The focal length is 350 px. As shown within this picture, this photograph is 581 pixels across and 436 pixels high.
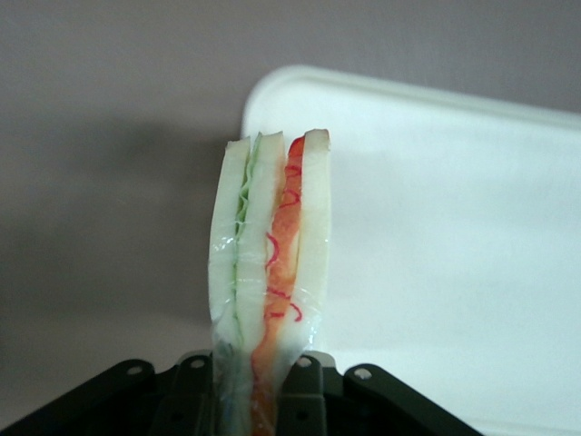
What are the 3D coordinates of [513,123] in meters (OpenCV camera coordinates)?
(0.145, -0.065, 0.230)

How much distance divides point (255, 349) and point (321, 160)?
8.4 cm

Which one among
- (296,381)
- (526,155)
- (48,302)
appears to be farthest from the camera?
(48,302)

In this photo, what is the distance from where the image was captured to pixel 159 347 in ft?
0.905

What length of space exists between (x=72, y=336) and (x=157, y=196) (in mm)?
137

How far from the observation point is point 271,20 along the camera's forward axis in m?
0.210

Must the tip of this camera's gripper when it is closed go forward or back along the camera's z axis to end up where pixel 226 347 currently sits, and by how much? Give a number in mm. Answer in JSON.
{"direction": "back", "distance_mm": 41}

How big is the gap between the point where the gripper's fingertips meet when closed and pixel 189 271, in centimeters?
11.4

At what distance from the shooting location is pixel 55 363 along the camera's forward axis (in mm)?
280

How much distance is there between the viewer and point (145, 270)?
0.842 ft

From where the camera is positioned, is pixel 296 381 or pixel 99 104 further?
pixel 99 104

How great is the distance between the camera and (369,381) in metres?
0.106

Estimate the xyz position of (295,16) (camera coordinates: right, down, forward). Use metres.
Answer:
(0.002, -0.123, 0.210)

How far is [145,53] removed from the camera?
0.704 feet

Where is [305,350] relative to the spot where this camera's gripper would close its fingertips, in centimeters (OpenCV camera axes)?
(1.7, -0.7, -3.8)

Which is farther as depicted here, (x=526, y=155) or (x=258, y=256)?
(x=526, y=155)

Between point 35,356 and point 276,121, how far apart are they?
0.264m

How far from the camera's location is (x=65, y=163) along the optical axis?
0.767 feet

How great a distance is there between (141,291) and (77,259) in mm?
50

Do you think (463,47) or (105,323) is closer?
(463,47)

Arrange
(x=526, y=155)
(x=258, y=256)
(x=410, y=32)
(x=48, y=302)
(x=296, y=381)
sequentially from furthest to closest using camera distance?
(x=48, y=302) > (x=526, y=155) > (x=410, y=32) > (x=258, y=256) > (x=296, y=381)

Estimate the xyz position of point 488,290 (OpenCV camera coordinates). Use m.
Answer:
(0.147, 0.051, 0.263)

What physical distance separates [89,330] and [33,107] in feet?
0.538

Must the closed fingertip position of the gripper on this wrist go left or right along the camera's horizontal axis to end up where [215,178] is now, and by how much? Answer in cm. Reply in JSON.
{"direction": "left", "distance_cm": 4.0}

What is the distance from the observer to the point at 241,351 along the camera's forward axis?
0.396 ft

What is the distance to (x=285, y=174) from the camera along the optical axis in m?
0.154

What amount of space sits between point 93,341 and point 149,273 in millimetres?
78
